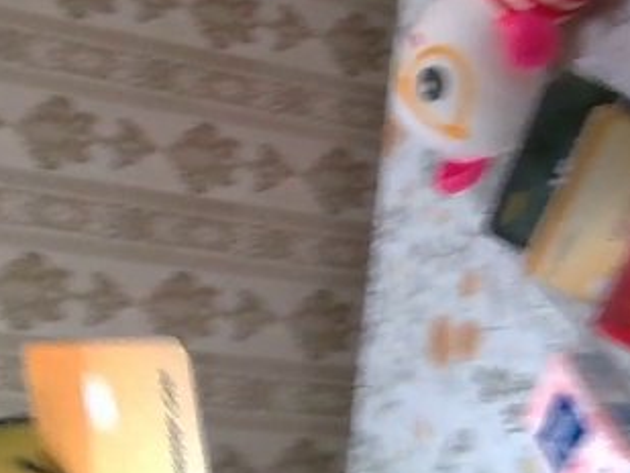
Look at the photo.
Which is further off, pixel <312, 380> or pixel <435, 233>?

pixel <312, 380>

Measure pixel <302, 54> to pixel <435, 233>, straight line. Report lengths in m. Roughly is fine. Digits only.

0.27

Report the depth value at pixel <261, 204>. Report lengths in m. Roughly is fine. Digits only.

0.77

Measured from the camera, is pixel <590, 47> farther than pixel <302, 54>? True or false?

false

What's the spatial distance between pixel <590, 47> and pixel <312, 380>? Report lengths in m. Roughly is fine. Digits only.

0.44

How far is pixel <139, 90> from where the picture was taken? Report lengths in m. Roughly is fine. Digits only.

0.74

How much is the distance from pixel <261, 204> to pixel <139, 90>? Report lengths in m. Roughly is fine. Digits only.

0.16

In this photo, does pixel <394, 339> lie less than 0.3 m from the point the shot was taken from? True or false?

false

